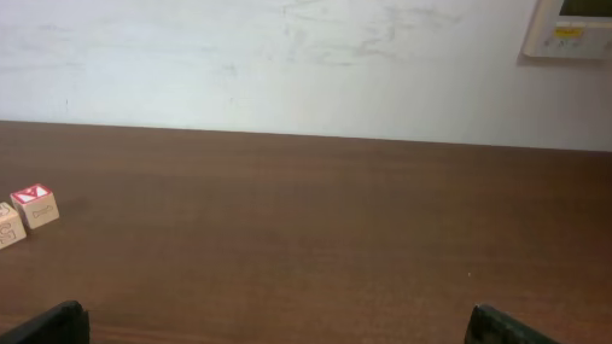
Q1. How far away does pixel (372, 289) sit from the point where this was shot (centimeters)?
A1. Pixel (372, 289) is at a depth of 34.6 cm.

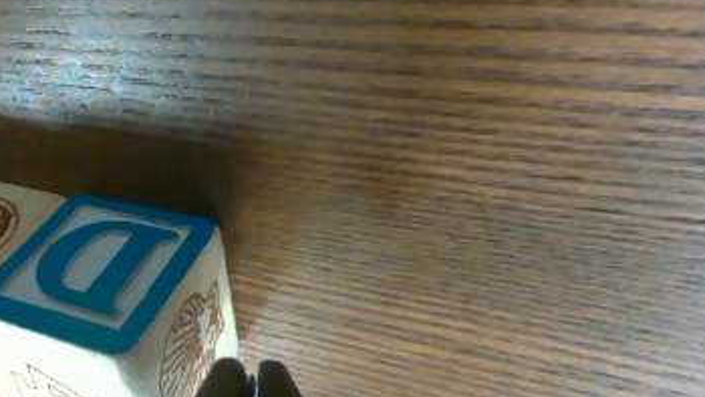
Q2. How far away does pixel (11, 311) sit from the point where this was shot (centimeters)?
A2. Pixel (11, 311) is at a depth of 8.8 cm.

